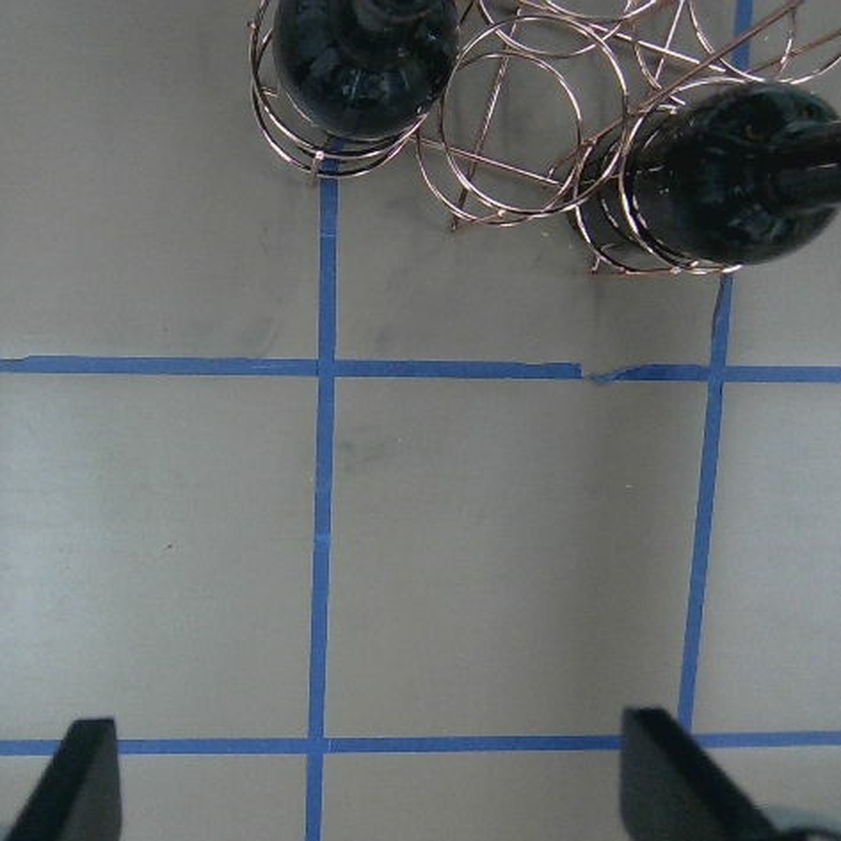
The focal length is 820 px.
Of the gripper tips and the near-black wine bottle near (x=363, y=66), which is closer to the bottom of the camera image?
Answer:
the gripper tips
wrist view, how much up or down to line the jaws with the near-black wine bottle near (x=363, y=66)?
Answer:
up: 0.174 m
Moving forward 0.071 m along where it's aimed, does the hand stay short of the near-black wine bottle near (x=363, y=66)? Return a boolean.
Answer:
true
